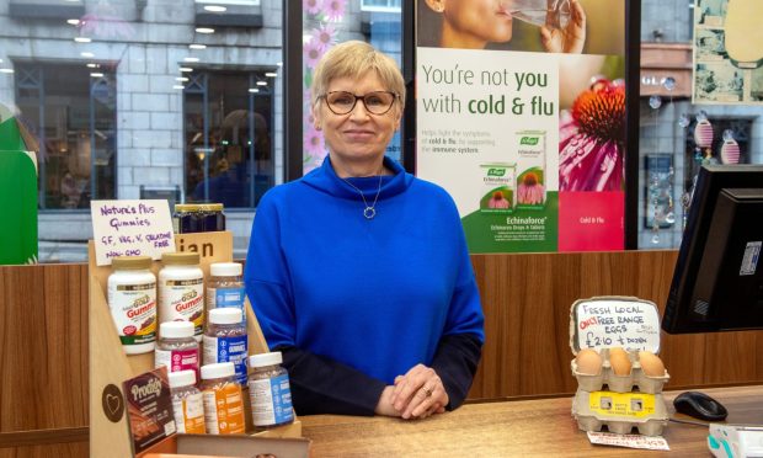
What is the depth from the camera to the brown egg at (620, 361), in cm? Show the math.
Edges: (620, 347), (620, 375)
Actual size parallel to the image plane ~ 5.5 cm
Size in the image = 375 - 347 = 28 px
Focal length ~ 700 px
Depth = focal length * actual size / size in the image = 700 * 5.5 / 28 = 137.5 cm
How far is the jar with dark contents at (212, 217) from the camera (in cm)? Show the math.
Edges: (212, 202), (212, 231)
Actual size parallel to the image plane ~ 5.7 cm
Size in the image = 231 - 202 = 29 px
Depth = focal length * actual size / size in the image = 700 * 5.7 / 29 = 137.6 cm
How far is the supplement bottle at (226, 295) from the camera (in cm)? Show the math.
Edges: (211, 264), (245, 321)
Actual size parallel to the image plane ~ 11.3 cm
Size in the image = sqrt((245 - 211)**2 + (321 - 264)**2) = 66 px
Depth = focal length * actual size / size in the image = 700 * 11.3 / 66 = 119.8 cm
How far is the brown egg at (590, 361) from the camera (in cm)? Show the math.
Edges: (575, 361), (602, 361)
Actual size parallel to the image plane ~ 5.4 cm
Size in the image = 602 - 575 = 27 px
Depth = focal length * actual size / size in the image = 700 * 5.4 / 27 = 140.0 cm
